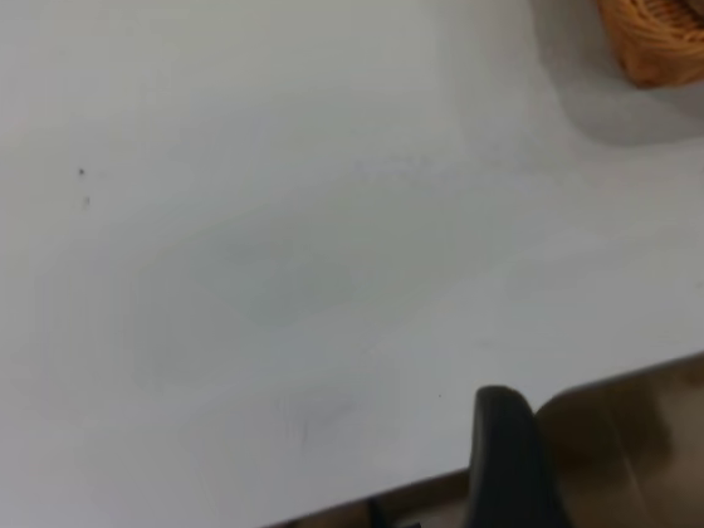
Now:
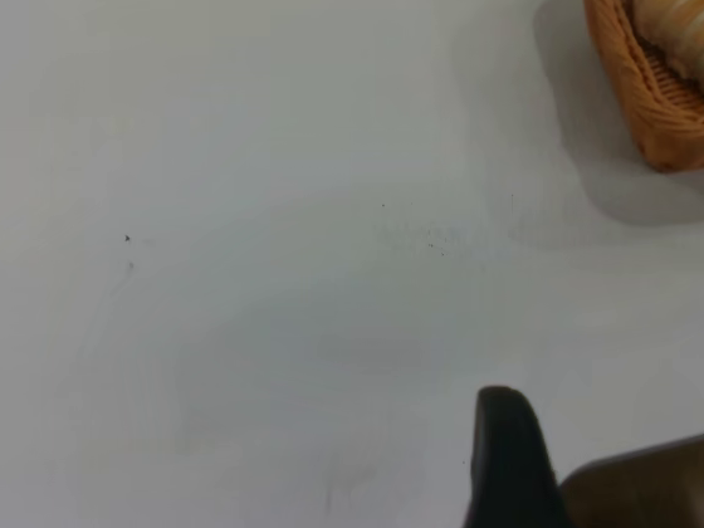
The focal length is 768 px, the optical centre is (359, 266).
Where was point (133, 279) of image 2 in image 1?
[90, 216]
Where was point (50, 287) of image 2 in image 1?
[1, 226]
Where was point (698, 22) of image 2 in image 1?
out of view
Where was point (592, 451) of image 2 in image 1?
[570, 383]
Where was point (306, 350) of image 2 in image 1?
[277, 287]
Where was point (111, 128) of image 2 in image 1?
[54, 48]
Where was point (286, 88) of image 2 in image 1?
[243, 0]
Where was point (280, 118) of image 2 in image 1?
[239, 34]
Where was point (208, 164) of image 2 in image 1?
[162, 87]
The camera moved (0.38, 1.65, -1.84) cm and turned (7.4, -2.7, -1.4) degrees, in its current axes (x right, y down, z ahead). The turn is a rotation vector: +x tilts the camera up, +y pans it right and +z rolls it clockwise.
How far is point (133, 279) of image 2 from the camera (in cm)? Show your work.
Same point in image 1: (90, 216)
Lens distortion: small
With the camera's turn undone = (90, 216) rotated by (-7.4, 2.7, 1.4) degrees = (130, 309)
Disparity in y = 309 − 279 = 30 px
Pixels from centre = 309 − 266 = 43 px
Depth = (focal length × move down − pixels from centre × move ahead) ÷ disparity = (768 × 1.65 − 43 × (-1.84)) ÷ 30 = (1267.2 − (-79.12)) ÷ 30 = 1346.32 ÷ 30 = 44.9 cm
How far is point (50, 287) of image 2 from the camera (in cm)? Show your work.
Same point in image 1: (1, 226)
Lens distortion: small
With the camera's turn undone = (1, 226) rotated by (-7.4, 2.7, 1.4) degrees = (44, 317)
Disparity in y = 317 − 287 = 30 px
Pixels from centre = 317 − 266 = 51 px
Depth = (focal length × move down − pixels from centre × move ahead) ÷ disparity = (768 × 1.65 − 51 × (-1.84)) ÷ 30 = (1267.2 − (-93.84)) ÷ 30 = 1361.04 ÷ 30 = 45.4 cm
